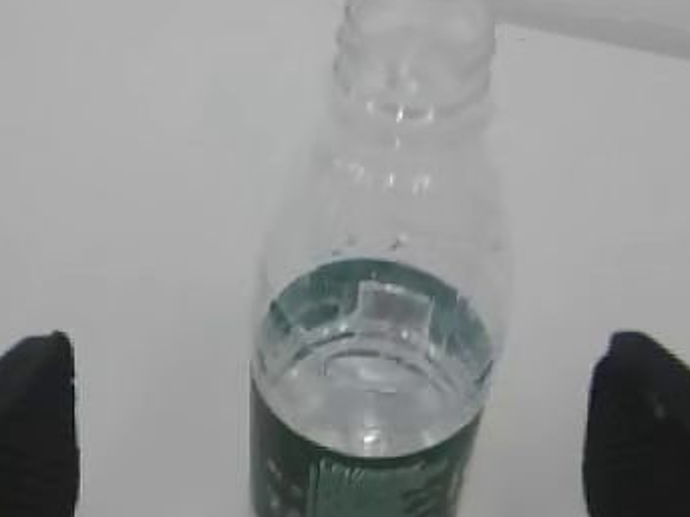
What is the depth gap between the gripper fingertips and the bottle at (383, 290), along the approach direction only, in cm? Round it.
Still 9 cm.
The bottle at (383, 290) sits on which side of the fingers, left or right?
Hmm, right.
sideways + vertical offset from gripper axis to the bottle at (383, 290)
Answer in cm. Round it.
Shift 1 cm right and 4 cm down.
